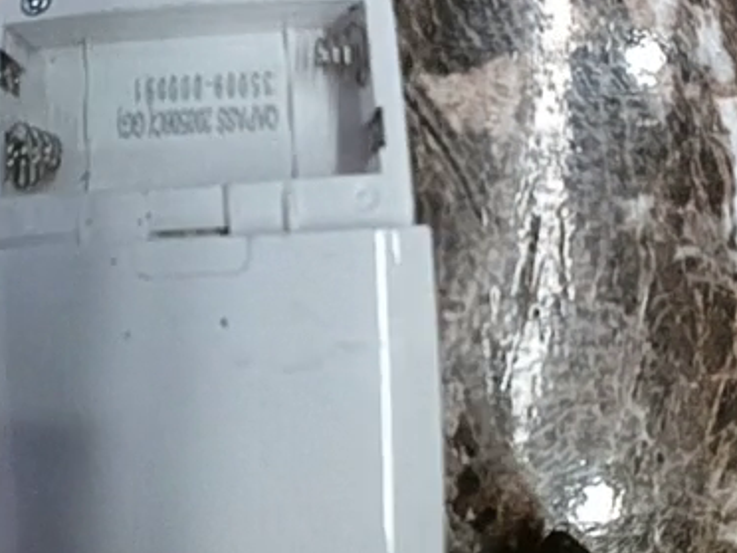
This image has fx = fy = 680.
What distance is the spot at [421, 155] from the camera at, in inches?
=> 3.7
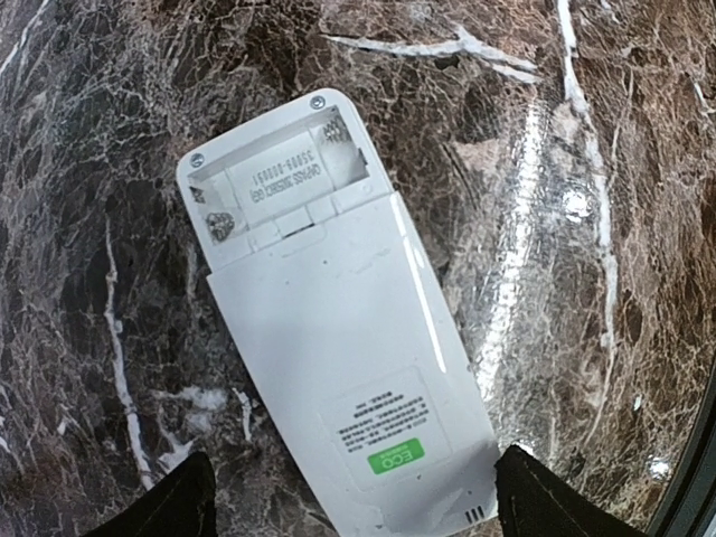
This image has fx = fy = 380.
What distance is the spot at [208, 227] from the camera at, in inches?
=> 3.8
